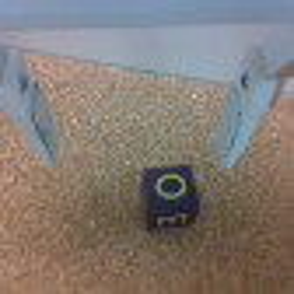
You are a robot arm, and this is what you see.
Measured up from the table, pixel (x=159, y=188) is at 31 mm.
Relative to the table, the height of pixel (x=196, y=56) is 18 mm.
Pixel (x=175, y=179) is 31 mm above the table.
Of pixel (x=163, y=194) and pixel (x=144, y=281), pixel (x=144, y=281) is lower.
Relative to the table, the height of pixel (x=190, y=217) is 18 mm.
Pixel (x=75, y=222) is 0 mm above the table.
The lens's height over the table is 263 mm.
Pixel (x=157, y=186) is 31 mm above the table.
